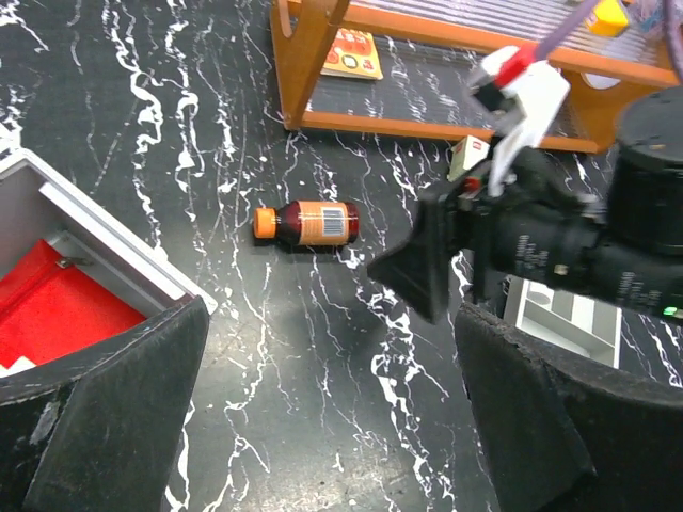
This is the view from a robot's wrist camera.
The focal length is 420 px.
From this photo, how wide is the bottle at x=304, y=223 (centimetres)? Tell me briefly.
Roughly 4.1 cm.

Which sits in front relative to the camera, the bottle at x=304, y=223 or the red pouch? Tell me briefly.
It looks like the red pouch is nearer.

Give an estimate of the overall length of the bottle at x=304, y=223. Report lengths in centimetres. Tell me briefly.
Roughly 10.1 cm.

